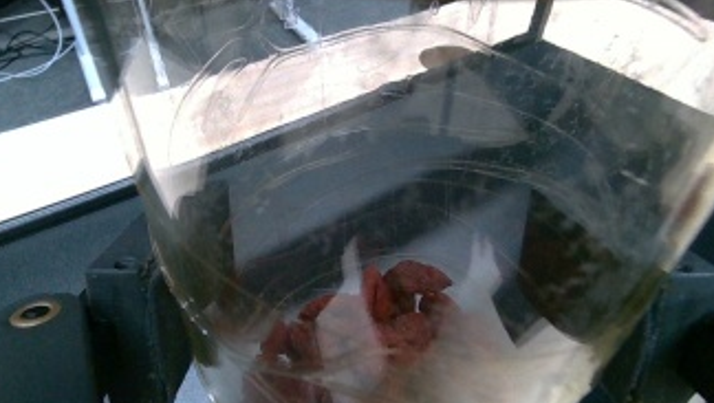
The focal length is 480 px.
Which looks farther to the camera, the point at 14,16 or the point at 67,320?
the point at 14,16

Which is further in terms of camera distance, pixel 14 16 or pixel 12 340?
pixel 14 16

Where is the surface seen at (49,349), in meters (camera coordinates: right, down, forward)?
(-0.038, 0.018, 0.058)

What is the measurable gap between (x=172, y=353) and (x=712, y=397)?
82mm

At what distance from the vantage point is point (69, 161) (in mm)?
257

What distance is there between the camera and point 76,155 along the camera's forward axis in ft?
0.856

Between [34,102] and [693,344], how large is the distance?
5.767 ft

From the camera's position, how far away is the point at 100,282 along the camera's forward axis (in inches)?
2.78

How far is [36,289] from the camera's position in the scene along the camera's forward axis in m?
0.179

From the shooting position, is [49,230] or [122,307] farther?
[49,230]

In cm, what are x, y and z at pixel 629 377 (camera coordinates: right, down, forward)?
(4.4, 2.9, 8.0)

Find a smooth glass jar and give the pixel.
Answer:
(419, 256)

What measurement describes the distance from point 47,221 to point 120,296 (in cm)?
16.3

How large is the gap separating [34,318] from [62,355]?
0.038 ft

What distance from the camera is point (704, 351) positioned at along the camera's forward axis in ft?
0.243

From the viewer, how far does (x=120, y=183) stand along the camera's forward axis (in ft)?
0.726

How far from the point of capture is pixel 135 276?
71 millimetres

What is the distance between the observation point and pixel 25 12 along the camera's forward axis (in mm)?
1673
